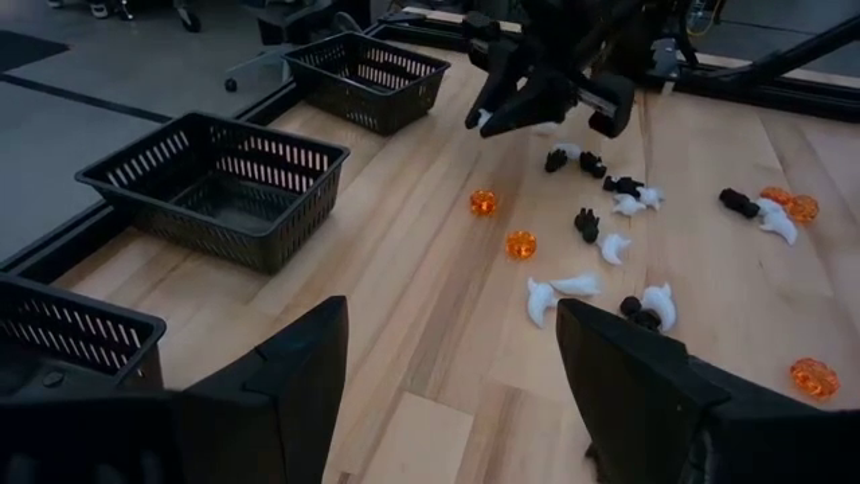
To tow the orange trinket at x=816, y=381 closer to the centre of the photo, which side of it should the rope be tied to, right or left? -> Left
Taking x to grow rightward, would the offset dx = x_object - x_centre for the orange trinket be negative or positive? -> Positive
